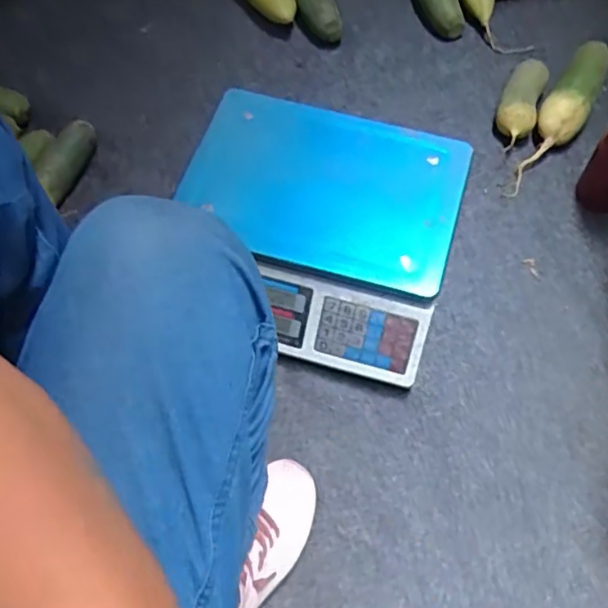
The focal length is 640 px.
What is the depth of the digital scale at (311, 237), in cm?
78.7
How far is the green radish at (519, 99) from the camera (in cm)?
90.8
